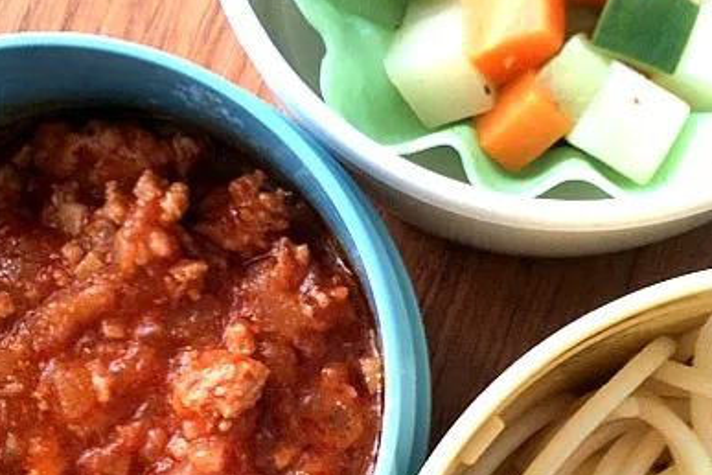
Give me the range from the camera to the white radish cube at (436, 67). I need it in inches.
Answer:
~10.3 in
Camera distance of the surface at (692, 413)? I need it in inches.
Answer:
~10.0 in
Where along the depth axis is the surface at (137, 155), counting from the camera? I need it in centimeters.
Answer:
~25.9 cm
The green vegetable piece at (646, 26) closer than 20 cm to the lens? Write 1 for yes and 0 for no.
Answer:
0
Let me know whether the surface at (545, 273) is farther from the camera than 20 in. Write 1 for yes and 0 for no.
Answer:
0
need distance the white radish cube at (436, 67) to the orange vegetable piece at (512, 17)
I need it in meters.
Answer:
~0.012 m
